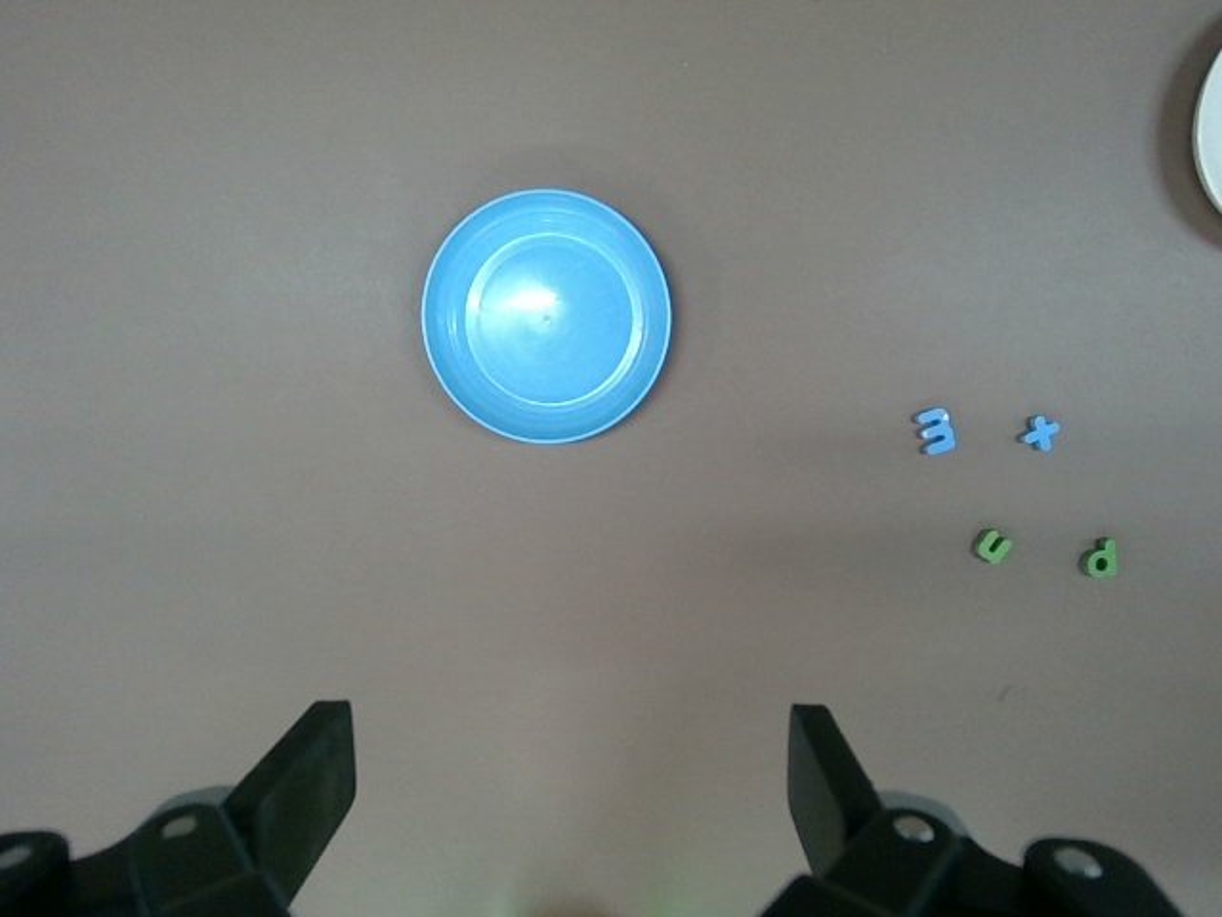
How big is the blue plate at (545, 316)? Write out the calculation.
Physical span ≈ 19.8 cm
Edges: (546, 190), (546, 442)
Span in pixels = 442 − 190 = 252 px
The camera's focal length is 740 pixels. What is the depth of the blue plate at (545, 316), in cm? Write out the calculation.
Distance = focal length × physical span / span in pixels = 740 × 19.8 / 252 = 58.1 cm
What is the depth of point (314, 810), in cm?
13.3
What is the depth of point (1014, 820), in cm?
67.5
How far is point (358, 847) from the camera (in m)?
0.692
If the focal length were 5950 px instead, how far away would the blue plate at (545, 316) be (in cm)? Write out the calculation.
Distance = focal length × physical span / span in pixels = 5950 × 19.8 / 252 = 467.5 cm
